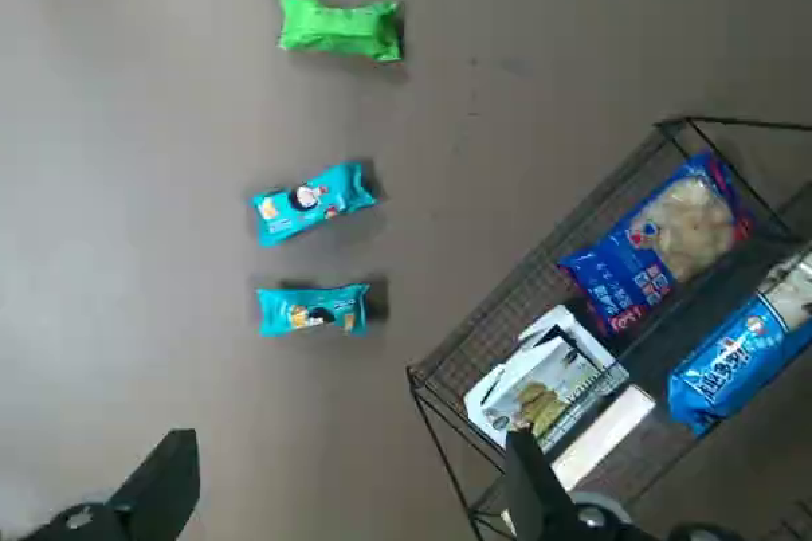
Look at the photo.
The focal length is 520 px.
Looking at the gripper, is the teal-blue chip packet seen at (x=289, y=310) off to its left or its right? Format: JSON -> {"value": "left"}
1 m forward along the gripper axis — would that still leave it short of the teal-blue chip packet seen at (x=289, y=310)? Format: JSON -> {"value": false}
